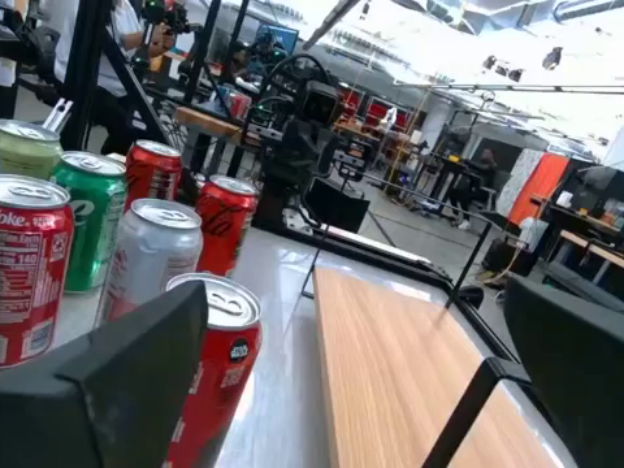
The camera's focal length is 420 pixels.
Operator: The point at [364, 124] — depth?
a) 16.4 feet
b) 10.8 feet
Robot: a
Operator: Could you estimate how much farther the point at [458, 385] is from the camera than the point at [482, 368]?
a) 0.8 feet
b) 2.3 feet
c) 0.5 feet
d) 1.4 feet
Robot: a
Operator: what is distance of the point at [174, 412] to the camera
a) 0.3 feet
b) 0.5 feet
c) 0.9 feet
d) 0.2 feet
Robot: a
